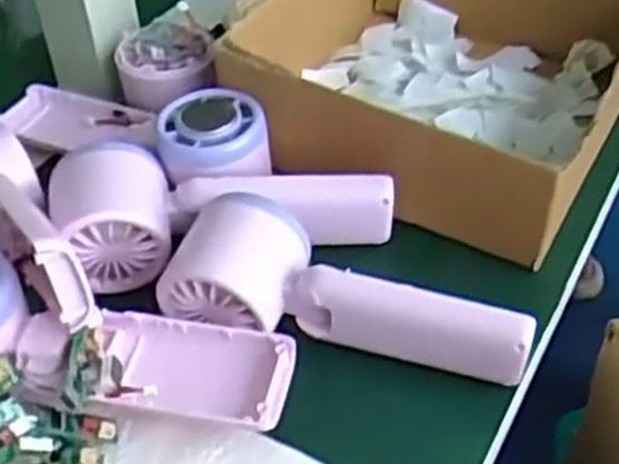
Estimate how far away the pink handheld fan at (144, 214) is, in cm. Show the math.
Edge pixels: (65, 238), (388, 177)
Actual size ≈ 16.6 cm
Apparent size = √((388 − 65)² + (238 − 177)²) = 329 px
Focal length ≈ 870 px
Distance from the camera = focal length × actual size / apparent size = 870 × 16.6 / 329 = 43.9 cm
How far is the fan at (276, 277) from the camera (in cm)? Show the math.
Edge pixels: (177, 249), (535, 323)
Actual size ≈ 16.6 cm
Apparent size = √((535 − 177)² + (323 − 249)²) = 366 px
Distance from the camera = focal length × actual size / apparent size = 870 × 16.6 / 366 = 39.5 cm
